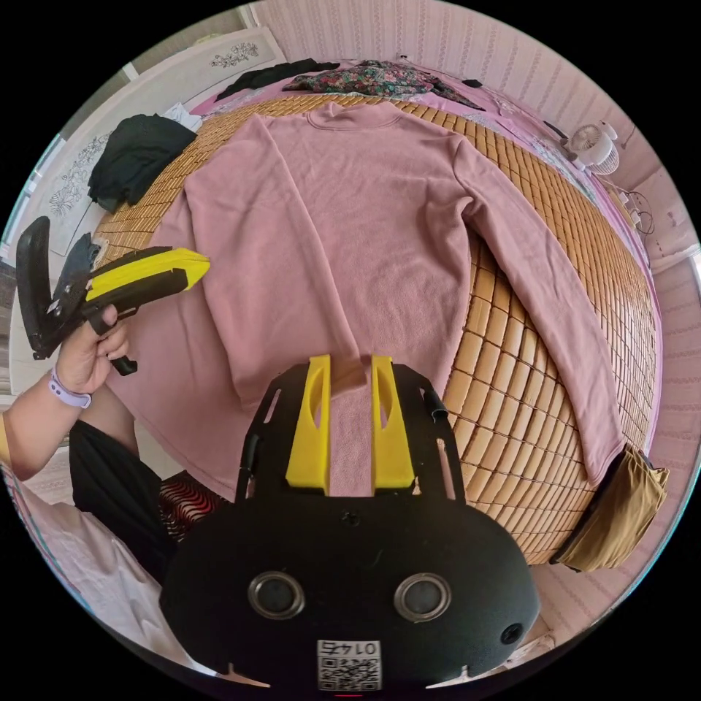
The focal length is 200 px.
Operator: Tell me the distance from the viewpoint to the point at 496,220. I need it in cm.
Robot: 17.9 cm
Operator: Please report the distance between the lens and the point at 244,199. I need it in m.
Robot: 0.227 m
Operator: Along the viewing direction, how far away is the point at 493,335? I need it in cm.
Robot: 19.0 cm
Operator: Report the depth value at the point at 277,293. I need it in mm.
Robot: 208 mm
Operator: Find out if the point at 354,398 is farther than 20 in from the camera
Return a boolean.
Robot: false
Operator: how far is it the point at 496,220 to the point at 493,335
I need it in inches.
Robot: 5.7 in
